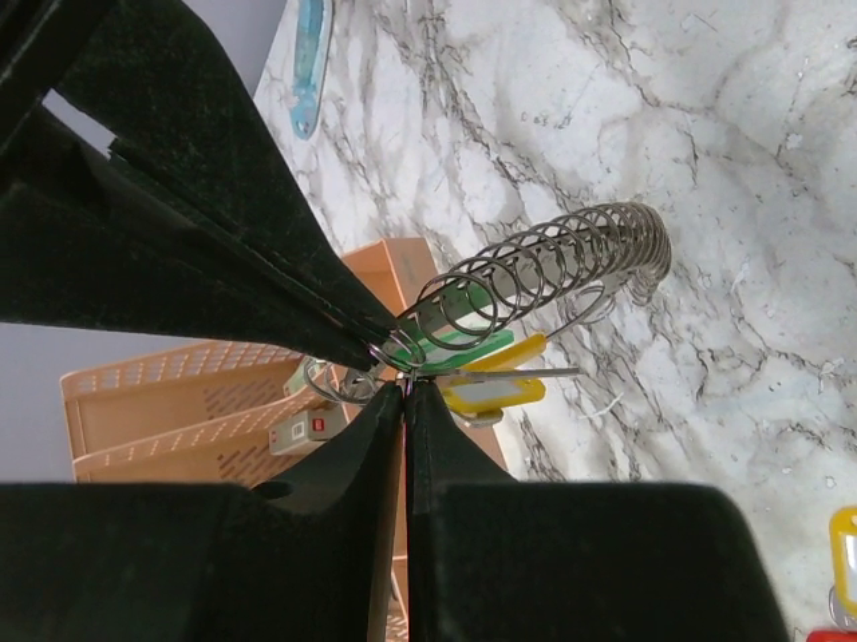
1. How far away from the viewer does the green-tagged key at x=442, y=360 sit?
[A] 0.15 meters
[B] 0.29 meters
A
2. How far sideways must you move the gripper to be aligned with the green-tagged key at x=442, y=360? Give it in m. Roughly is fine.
0.01 meters to the right.
